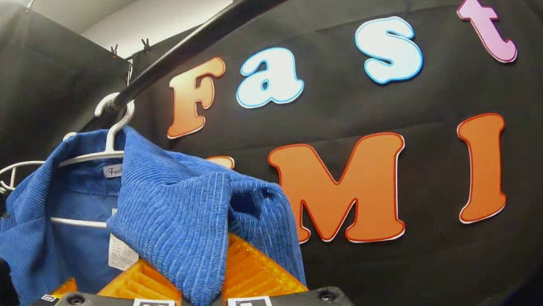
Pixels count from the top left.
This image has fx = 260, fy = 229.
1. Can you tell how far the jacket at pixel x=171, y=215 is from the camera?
11.1 centimeters
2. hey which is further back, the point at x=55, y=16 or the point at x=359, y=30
the point at x=55, y=16
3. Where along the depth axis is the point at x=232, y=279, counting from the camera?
8.9 centimeters
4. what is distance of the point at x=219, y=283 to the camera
8.3 centimeters
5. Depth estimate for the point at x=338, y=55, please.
72.4 centimeters
